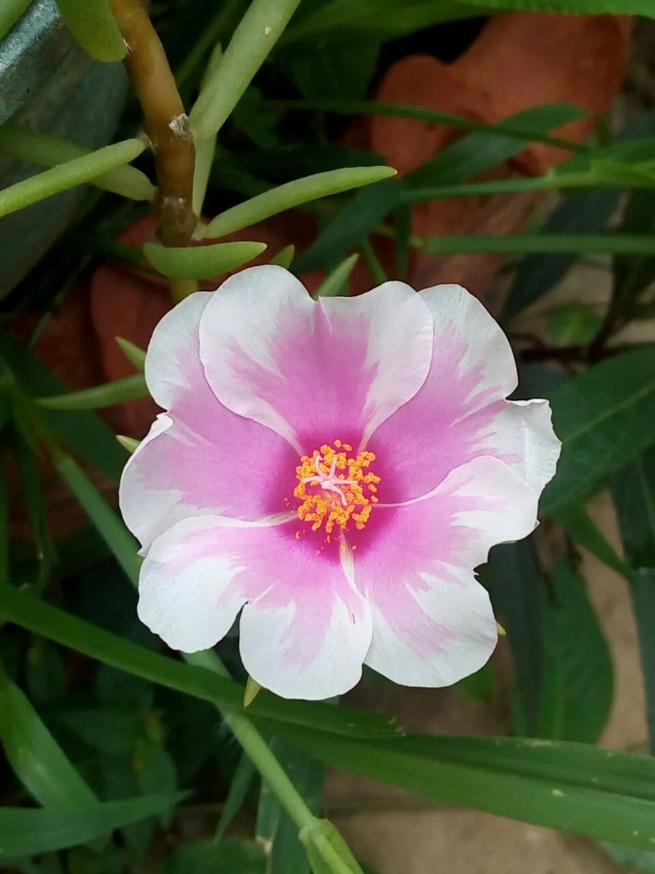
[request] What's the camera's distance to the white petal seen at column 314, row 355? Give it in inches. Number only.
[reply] 6.3
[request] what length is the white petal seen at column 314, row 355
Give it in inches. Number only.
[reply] 1.1
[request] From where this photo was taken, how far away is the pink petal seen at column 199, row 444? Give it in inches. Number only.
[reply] 6.2
